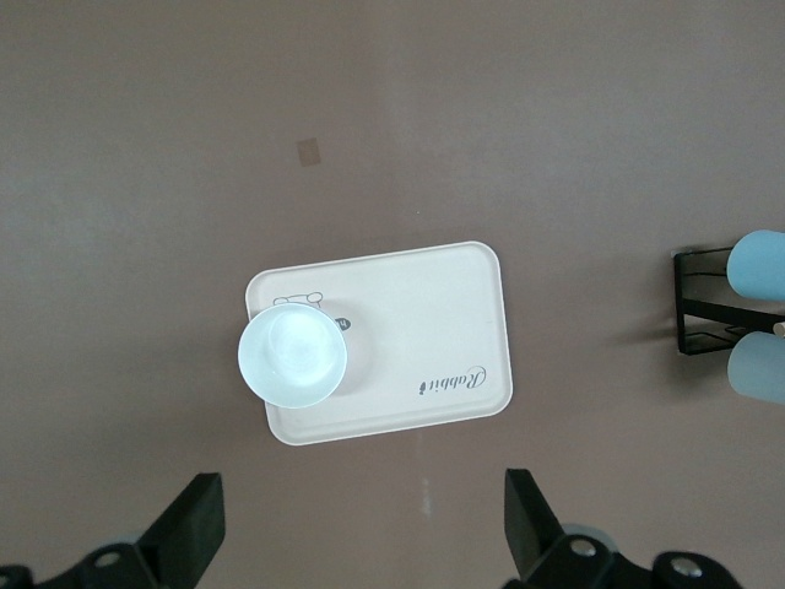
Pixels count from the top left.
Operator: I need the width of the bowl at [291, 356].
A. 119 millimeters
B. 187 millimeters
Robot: A. 119 millimeters
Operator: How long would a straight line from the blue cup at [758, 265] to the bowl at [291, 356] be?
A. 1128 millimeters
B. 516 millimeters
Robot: B. 516 millimeters
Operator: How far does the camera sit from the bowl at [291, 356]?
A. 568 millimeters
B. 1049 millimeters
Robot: A. 568 millimeters
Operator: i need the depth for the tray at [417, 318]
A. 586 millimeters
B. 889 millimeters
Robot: A. 586 millimeters
